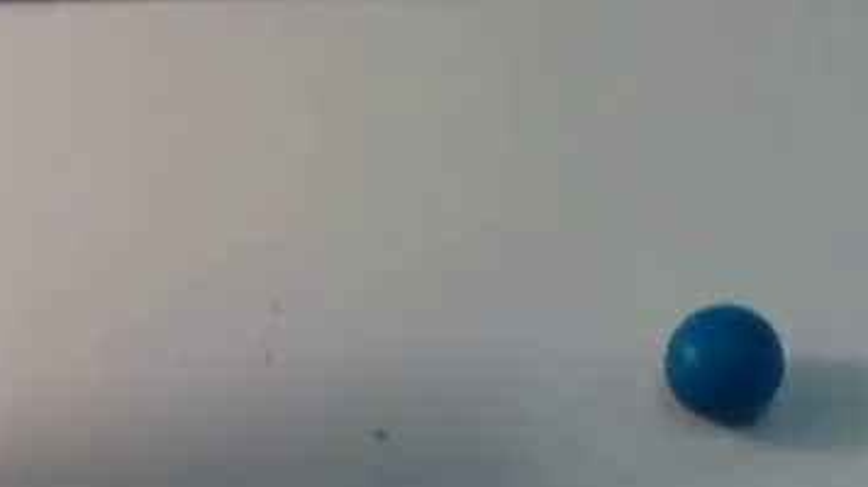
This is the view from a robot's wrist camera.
Operator: What width must the gripper clear to close on the blue ball at [725, 349]? No need to be exact.
Robot: 0.04 m.
Operator: The blue ball at [725, 349] — depth? No need to be exact.
Robot: 0.52 m.
